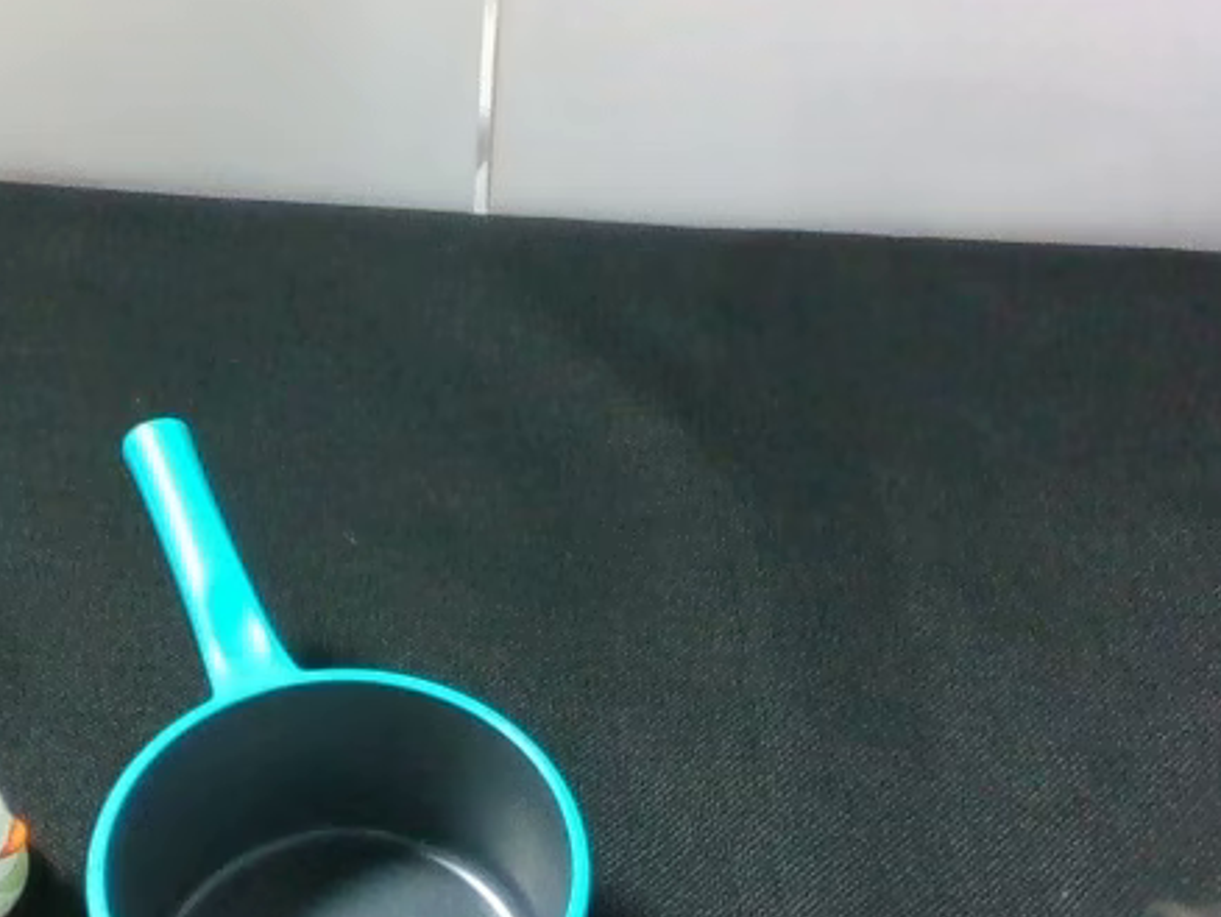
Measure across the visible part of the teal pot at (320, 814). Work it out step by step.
Real span ≈ 10.8 cm
Opposite edges: (108, 795), (588, 839)
Span in pixels = √((588 − 108)² + (839 − 795)²) = 482 px
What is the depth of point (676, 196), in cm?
66.7
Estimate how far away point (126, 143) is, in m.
0.668
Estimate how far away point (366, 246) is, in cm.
64.3
